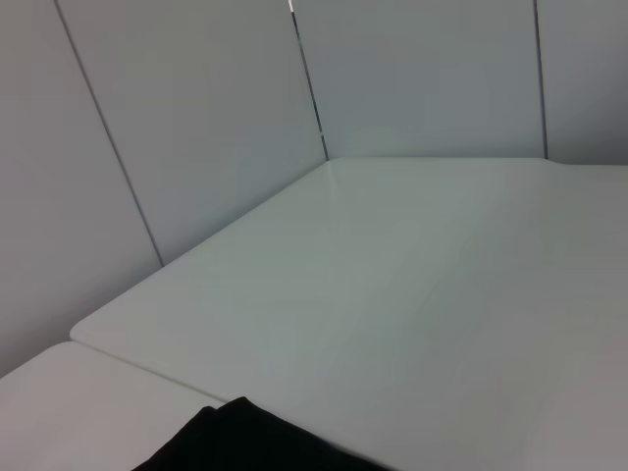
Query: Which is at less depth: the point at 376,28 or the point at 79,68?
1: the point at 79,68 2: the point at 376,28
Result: 1
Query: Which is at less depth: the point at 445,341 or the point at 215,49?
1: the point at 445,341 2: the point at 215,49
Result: 1
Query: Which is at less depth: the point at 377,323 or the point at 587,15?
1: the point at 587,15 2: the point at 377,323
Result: 2
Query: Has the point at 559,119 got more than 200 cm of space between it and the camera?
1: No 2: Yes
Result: 1
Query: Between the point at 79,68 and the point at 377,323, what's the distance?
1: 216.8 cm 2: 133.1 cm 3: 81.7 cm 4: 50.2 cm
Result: 4
